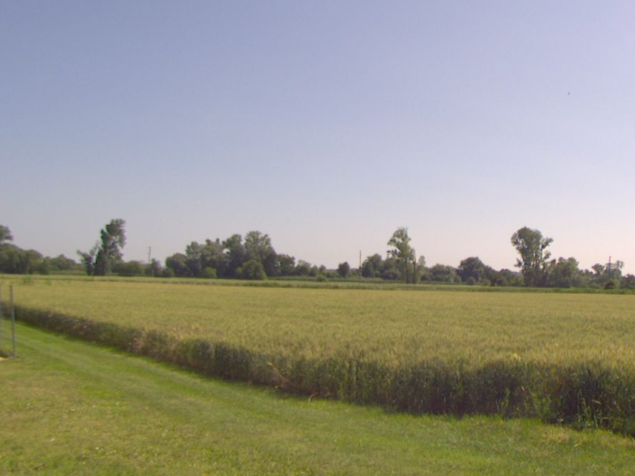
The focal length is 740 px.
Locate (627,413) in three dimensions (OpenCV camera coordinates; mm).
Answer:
(3476, 1874, 7761)

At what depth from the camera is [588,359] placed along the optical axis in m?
8.48

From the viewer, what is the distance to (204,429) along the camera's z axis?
359 inches

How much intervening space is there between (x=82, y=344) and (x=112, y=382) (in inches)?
435

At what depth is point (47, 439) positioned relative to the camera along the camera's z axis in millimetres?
8285

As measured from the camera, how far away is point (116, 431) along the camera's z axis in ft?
29.7

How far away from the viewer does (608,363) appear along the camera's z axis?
8.09m

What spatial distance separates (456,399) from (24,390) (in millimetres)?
7317

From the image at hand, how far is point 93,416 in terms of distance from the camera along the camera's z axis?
1040 centimetres

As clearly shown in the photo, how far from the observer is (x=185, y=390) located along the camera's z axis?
13577 millimetres

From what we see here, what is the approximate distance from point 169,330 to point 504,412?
43.1ft

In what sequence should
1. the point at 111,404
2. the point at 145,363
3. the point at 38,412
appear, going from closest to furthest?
1. the point at 38,412
2. the point at 111,404
3. the point at 145,363

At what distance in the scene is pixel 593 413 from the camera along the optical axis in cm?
789

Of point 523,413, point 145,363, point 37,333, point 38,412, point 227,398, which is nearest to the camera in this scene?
point 523,413

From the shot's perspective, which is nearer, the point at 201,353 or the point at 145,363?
the point at 201,353

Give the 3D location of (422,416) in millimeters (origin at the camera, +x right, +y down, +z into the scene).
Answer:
(1439, 2338, 9867)

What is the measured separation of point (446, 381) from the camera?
1021 centimetres

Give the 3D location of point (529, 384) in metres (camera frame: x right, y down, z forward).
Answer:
(2.72, 1.80, 9.13)

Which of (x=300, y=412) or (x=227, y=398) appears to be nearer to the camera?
(x=300, y=412)

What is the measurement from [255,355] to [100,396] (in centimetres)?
366

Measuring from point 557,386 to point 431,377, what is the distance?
7.19 ft

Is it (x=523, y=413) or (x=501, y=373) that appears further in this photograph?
(x=501, y=373)

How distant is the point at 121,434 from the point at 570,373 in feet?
17.5
